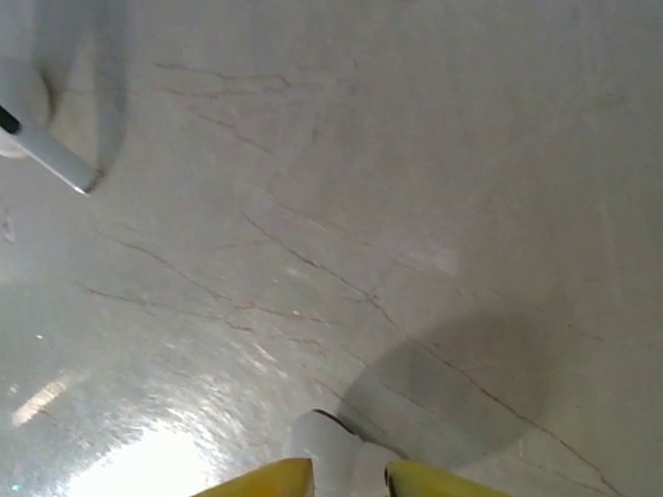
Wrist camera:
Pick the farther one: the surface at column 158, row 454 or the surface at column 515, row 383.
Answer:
the surface at column 158, row 454
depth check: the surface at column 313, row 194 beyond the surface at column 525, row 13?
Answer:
yes
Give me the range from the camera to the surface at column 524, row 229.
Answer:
8.0 centimetres
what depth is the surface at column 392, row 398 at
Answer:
10.5 centimetres
